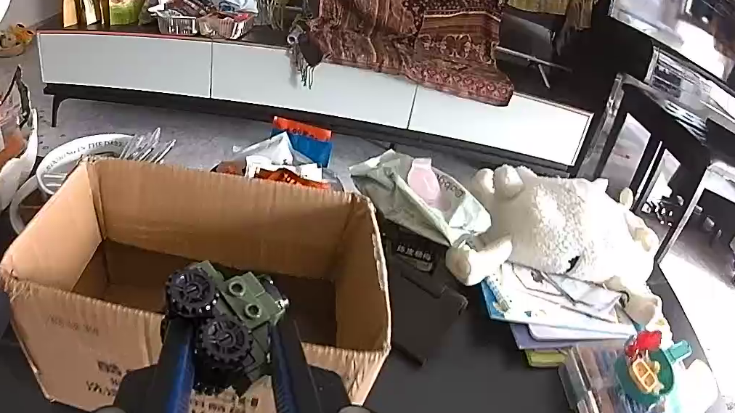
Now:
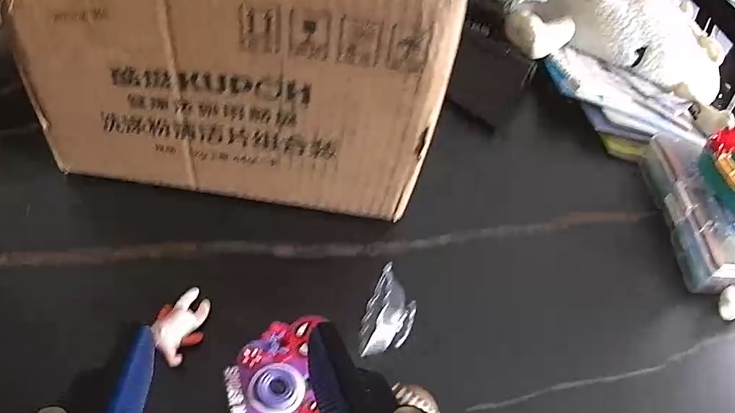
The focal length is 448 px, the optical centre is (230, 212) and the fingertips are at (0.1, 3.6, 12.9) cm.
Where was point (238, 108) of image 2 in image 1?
[200, 401]
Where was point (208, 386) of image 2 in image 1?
out of view
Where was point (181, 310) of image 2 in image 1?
out of view
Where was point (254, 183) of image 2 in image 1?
out of view
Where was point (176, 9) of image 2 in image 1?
[154, 341]
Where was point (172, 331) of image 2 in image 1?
out of view
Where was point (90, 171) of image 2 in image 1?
[72, 405]
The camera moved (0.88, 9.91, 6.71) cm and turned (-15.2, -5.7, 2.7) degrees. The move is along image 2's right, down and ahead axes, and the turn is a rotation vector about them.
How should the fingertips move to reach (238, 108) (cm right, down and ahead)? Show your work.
Match in image 1: (200, 401)
Lens distortion: too large to triangulate
Depth ~ 22.4 cm
Right of the camera = (x - centre x) * depth / focal length = (238 - 230) * 22.4 / 448 = 0.4 cm
Down from the camera = (y - centre y) * depth / focal length = (108 - 212) * 22.4 / 448 = -5.2 cm
From the fingertips = (right, down, depth) - fingertips = (0.4, -5.2, 22.4) - (0.1, 3.6, 12.9) = (0.3, -8.8, 9.5) cm
Would the fingertips close on that exact spot? no
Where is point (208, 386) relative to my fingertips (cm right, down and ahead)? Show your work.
Match in image 1: out of view, so can't triangulate
Depth ~ 21.4 cm
Right of the camera ~ -1.1 cm
Down from the camera ~ 8.8 cm
From the fingertips = (right, down, depth) - fingertips = (-1.1, 8.8, 21.4) - (0.1, 3.6, 12.9) = (-1.2, 5.2, 8.5) cm
Would the fingertips close on that exact spot? no
